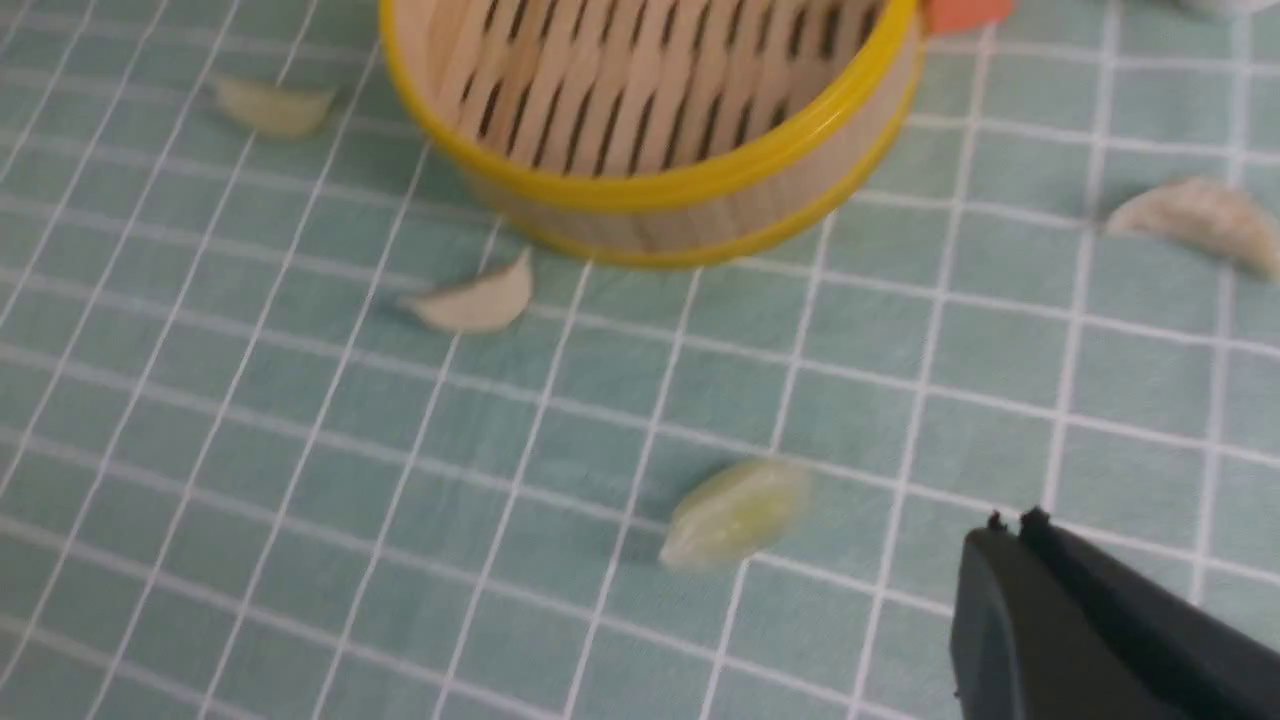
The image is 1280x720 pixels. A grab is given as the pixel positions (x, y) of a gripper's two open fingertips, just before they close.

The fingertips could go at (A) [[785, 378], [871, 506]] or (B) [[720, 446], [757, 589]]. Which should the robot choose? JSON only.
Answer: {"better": "B", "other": "misses"}

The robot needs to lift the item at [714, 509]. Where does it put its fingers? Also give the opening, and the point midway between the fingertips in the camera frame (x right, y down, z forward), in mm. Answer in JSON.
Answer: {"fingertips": [[698, 460], [771, 571]], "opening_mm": 49, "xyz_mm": [28, 51, 335]}

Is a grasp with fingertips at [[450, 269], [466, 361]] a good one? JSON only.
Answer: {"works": true}

